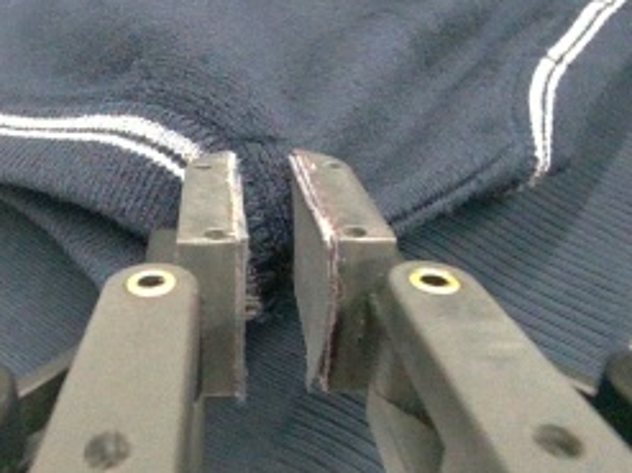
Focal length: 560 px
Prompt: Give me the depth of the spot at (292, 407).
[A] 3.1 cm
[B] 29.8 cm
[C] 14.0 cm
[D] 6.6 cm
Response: [C] 14.0 cm

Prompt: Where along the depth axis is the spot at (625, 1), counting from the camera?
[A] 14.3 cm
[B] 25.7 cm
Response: [B] 25.7 cm

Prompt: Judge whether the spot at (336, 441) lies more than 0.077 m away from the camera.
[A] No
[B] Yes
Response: [B] Yes

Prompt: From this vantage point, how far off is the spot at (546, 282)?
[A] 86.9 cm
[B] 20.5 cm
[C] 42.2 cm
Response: [B] 20.5 cm

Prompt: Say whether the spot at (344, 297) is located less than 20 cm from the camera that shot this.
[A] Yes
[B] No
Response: [A] Yes

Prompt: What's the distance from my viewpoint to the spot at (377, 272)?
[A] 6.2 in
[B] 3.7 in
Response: [B] 3.7 in

